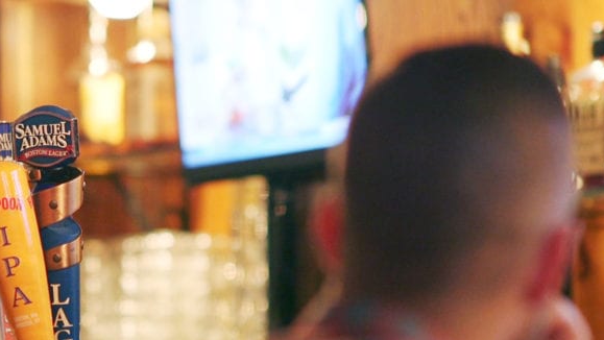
how much deeper in the frame is the spot at [214, 282] than the bottle on shelf @ [595, 113]
[feet] Roughly is fine. Leave out the unit.
Answer:
3
In this picture, how far from the camera is the spot at [35, 196] (feet)? Roughly is fine. Leave out the unit.
Answer:
10
Give the depth of the spot at [355, 153] relative to the camera. [feet] Roughly is fine. Leave out the unit.
Answer:
7
How much distance separates the camera from the spot at [298, 277] (feet)? Roughly is fine. Leave out the unit.
Answer:
15
what is distance between the spot at [214, 282] and the bottle on shelf @ [595, 113]
[feet] Roughly is fine. Leave out the unit.
Answer:
4
